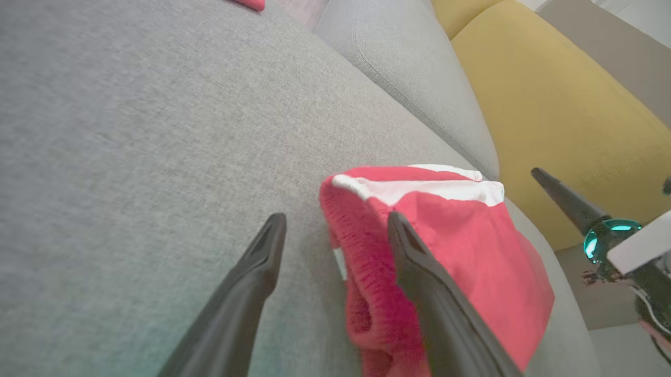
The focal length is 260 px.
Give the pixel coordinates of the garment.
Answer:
(462, 235)

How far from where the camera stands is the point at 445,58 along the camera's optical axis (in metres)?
0.77

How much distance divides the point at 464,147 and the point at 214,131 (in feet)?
1.93

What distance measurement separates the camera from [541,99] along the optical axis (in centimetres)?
74.5

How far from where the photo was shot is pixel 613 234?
8.03 inches

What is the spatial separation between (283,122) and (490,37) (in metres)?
1.32

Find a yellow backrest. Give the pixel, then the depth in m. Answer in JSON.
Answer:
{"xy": [566, 104], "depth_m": 0.678}

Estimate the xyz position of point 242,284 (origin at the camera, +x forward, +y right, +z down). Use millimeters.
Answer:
(74, -27, 25)

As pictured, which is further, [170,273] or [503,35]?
[503,35]

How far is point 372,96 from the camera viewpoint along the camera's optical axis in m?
0.30

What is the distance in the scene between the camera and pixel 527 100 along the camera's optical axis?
2.569 feet

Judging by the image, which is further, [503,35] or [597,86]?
[503,35]

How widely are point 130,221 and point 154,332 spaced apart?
4.4 centimetres

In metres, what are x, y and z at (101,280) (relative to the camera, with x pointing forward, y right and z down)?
(0.090, -0.085, 0.029)

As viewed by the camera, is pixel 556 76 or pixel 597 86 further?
pixel 556 76

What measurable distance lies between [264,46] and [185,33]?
0.208 feet

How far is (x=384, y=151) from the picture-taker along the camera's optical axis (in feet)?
0.78

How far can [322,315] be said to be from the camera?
0.13m

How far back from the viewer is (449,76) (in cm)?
69.1
